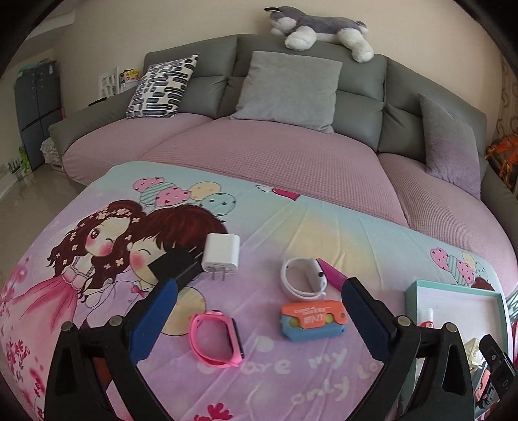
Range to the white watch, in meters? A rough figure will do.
about 0.22m
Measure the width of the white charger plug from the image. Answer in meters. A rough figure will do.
about 0.04m
